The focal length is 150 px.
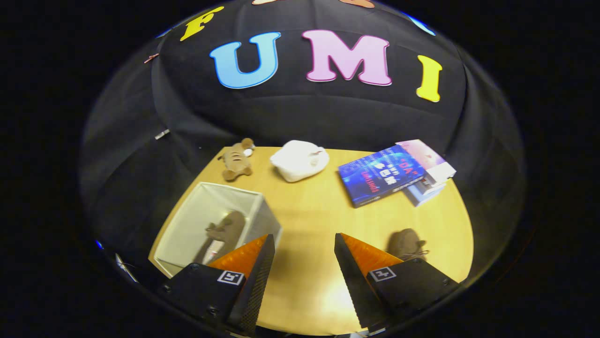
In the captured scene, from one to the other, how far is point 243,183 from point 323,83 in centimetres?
55.2

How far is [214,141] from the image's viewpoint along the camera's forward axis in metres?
0.812

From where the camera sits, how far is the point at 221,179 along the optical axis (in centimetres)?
57.4

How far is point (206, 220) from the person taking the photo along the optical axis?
13.61 inches

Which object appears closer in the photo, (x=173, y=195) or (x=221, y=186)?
(x=221, y=186)

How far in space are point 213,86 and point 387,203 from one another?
0.951m

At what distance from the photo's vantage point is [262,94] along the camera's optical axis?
580 mm

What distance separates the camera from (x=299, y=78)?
0.512 meters

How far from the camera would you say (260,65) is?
0.467m

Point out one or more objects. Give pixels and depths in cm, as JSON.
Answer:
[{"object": "white storage box", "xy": [187, 220], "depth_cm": 27.9}, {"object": "white lumpy thing like cloth", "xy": [300, 160], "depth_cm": 47.0}, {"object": "brown plush toy", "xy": [237, 159], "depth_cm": 56.4}, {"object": "wooden table", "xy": [309, 216], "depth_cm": 42.5}]

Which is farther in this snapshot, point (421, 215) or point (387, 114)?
point (387, 114)

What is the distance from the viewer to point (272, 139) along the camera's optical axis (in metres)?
0.763

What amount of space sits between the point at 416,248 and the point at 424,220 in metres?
0.164

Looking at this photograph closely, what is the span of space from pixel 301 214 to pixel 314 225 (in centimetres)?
5.7

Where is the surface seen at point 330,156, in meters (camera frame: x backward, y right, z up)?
(-0.639, 0.110, 0.091)

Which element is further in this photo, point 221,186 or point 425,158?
point 425,158

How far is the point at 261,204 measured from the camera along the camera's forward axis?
10.95 inches

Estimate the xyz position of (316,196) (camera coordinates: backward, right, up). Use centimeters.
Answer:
(-48.1, 3.8, -7.8)
